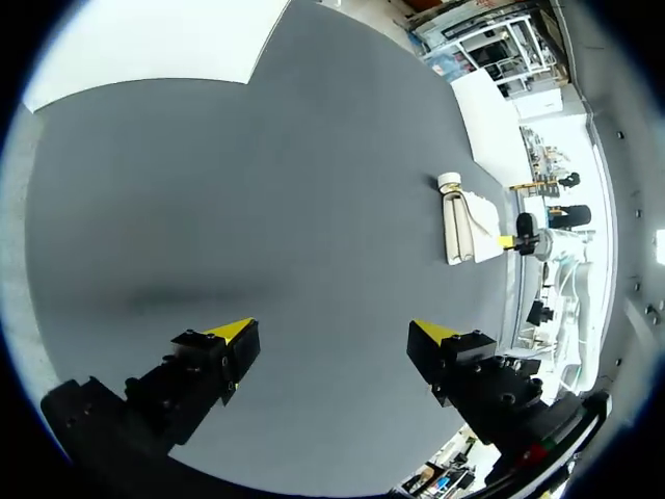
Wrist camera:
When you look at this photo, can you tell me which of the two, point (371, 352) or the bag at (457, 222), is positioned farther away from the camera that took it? the bag at (457, 222)
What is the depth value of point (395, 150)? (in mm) roughly 315 mm
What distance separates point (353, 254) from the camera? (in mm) roughly 266 mm
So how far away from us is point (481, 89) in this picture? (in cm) roughly 42.7 cm
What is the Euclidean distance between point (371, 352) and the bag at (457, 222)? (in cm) roughly 27.3 cm
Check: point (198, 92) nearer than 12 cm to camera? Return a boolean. false
